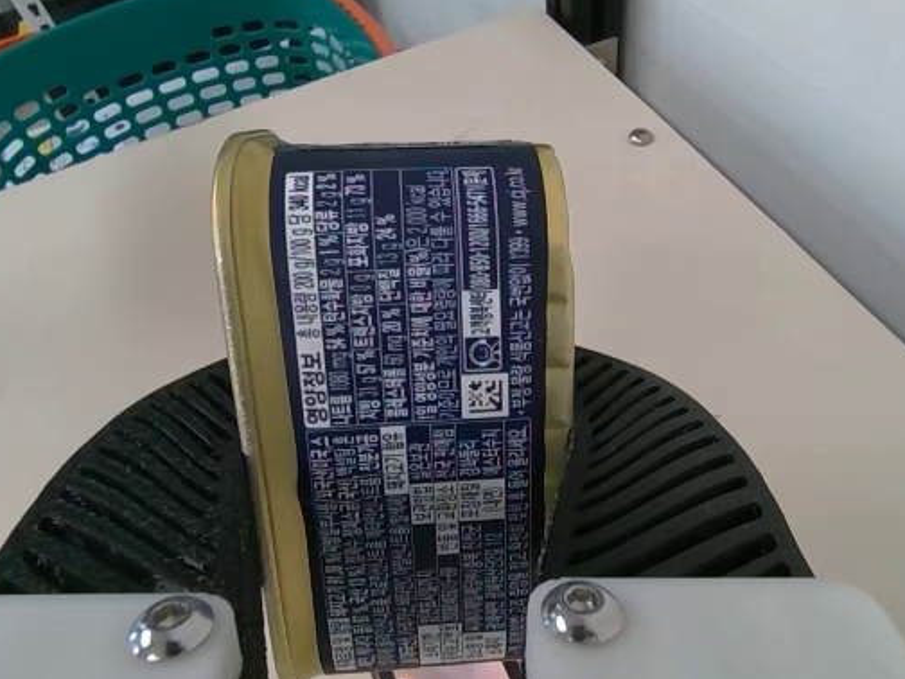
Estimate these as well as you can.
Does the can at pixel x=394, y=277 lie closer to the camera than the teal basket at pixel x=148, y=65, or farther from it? closer
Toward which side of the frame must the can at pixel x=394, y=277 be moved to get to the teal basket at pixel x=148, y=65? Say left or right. left
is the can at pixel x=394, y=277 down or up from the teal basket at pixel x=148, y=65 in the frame down
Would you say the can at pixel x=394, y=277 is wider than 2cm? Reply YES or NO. YES
